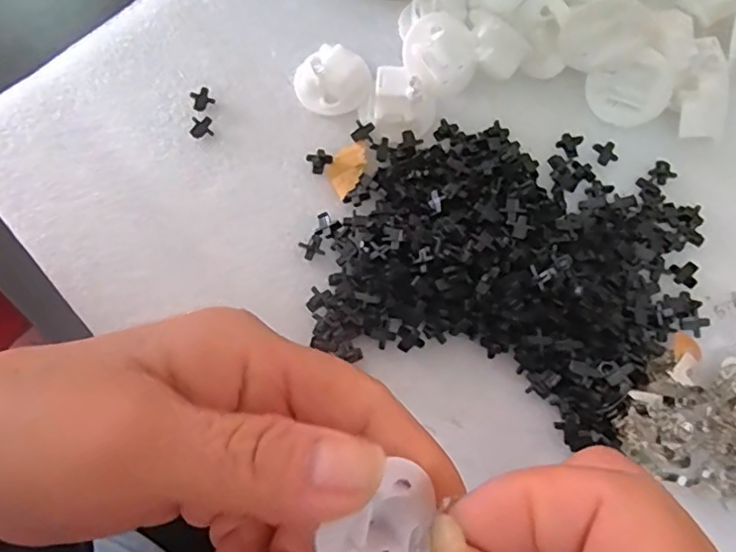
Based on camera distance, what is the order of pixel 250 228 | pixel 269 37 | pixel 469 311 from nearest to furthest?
pixel 469 311, pixel 250 228, pixel 269 37

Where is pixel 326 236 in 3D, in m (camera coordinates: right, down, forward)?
(-0.017, -0.016, 0.234)

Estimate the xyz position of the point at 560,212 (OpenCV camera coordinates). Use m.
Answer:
(0.076, -0.025, 0.234)

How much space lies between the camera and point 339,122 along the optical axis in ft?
0.825

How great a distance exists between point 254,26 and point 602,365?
8.14 inches

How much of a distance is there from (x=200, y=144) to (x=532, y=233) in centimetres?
14.2

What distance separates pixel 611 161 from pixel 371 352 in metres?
0.127

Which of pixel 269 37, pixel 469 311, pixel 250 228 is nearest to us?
pixel 469 311

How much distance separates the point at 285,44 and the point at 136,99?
0.071m

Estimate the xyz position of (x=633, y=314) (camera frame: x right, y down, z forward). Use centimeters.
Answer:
(9.8, 1.4, 22.0)

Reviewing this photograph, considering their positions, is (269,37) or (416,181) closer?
(416,181)

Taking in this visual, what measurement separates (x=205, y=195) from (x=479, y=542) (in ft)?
0.572

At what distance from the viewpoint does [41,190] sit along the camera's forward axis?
0.242m

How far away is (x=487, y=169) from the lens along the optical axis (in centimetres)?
23.4

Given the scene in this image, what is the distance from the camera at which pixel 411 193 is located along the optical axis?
0.236 metres

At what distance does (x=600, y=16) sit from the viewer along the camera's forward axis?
221mm

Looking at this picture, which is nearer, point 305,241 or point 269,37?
point 305,241

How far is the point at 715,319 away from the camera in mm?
227

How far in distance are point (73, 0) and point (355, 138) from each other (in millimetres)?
165

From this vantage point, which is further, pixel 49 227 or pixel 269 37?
pixel 269 37

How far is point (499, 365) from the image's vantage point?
222 mm

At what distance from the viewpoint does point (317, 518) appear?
0.130 m

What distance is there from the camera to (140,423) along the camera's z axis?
4.92 inches
